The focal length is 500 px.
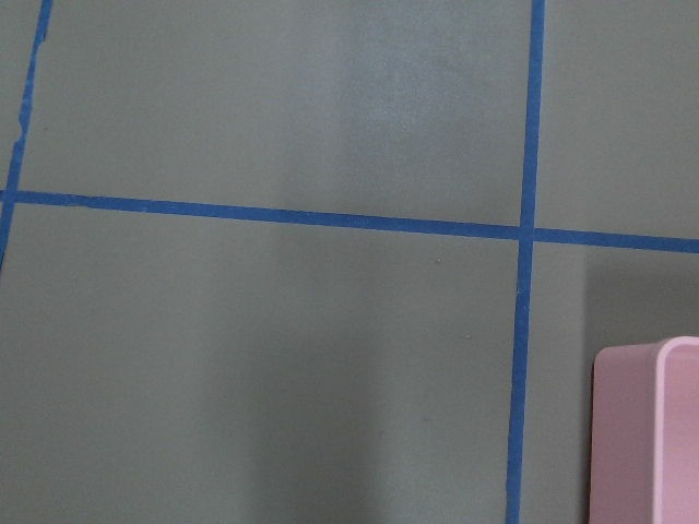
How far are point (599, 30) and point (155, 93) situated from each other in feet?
1.145

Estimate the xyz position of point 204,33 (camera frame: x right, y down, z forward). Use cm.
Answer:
(-11.8, -18.3, 40.7)

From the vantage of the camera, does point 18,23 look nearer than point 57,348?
No

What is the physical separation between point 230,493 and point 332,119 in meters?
0.286

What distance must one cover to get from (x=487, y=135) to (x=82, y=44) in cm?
33.5

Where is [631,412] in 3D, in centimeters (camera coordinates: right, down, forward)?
(15.8, 8.6, 28.4)

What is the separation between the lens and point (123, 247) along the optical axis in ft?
1.272

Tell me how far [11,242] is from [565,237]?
0.422 m

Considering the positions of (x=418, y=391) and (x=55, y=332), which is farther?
(x=55, y=332)

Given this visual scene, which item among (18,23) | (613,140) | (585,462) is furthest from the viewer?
(18,23)

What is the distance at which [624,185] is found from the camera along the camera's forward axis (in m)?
0.369

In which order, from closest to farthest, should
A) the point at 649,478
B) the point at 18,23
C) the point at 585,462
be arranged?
the point at 649,478 → the point at 585,462 → the point at 18,23

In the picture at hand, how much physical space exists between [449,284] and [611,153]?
0.507 ft

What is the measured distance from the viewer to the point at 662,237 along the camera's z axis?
0.363 meters

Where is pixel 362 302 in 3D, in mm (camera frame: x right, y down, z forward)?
(8, 31, 370)

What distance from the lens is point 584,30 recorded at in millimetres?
387

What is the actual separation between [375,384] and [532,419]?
0.112 metres

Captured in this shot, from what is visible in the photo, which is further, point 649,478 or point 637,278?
point 637,278

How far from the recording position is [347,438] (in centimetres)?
35.9

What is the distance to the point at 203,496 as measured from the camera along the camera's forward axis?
360 millimetres

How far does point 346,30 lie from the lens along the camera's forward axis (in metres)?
0.399

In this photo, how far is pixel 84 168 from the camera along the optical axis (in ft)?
1.307

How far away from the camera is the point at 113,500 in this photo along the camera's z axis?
0.364 m
